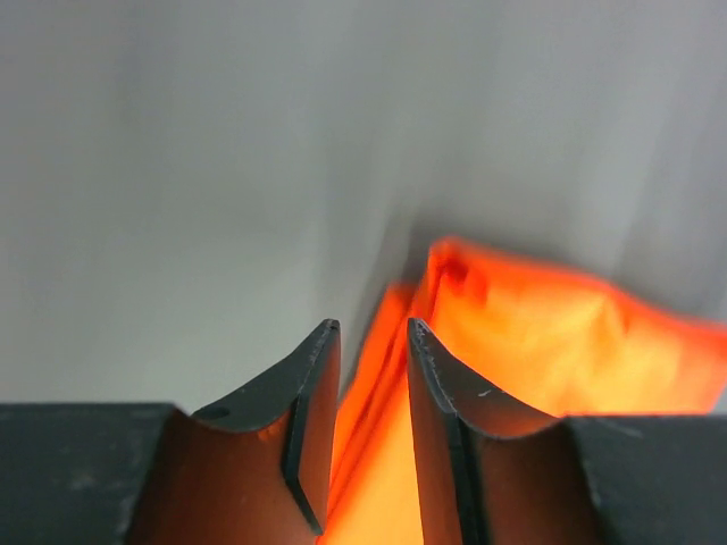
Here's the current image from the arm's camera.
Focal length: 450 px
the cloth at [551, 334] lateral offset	9 centimetres to the right
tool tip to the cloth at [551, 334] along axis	4 centimetres
